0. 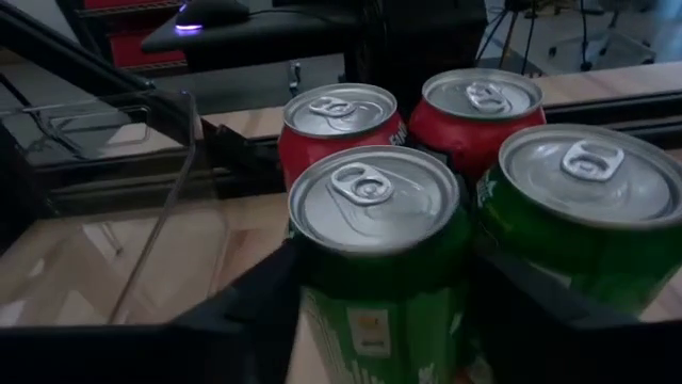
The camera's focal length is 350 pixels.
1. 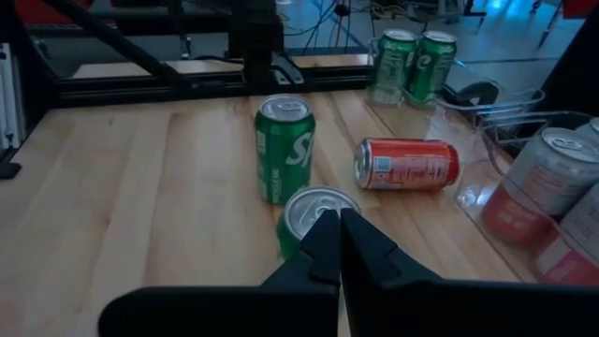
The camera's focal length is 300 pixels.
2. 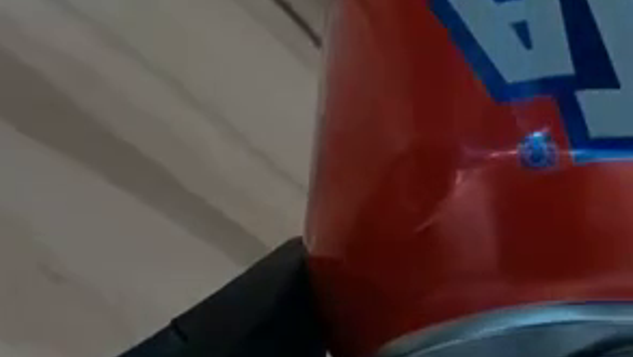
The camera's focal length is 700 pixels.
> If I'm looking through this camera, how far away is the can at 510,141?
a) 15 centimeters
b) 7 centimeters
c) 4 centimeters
b
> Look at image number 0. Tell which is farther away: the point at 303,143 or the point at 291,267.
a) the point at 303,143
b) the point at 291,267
a
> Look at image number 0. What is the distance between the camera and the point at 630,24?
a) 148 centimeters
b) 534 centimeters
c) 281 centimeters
c
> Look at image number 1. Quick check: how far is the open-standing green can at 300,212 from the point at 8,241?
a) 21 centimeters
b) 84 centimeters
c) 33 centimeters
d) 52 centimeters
c
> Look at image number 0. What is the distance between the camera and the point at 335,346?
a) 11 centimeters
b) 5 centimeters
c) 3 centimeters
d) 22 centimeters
a
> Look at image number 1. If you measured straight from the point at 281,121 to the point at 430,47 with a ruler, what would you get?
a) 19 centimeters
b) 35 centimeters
b
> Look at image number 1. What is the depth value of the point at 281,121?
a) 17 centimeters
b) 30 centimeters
b
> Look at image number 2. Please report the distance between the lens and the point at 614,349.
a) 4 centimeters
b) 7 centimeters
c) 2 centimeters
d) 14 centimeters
b
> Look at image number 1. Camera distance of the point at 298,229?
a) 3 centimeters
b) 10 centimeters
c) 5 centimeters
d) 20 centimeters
d
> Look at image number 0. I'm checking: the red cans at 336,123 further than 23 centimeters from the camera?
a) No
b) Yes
a
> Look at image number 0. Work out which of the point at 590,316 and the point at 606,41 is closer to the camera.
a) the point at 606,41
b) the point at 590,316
b
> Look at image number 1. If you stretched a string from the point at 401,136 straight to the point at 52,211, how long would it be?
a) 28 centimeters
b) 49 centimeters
b
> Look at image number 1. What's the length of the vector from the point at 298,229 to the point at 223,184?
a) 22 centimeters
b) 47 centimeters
a
